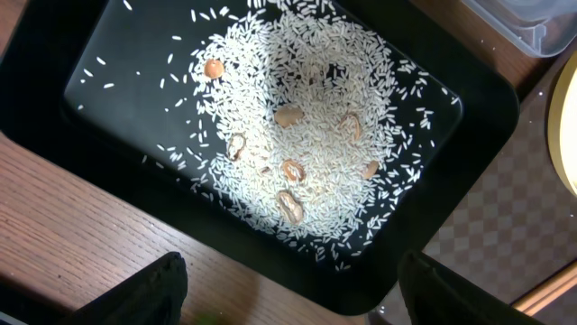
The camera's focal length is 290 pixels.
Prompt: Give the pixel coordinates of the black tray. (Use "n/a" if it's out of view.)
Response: (469, 181)

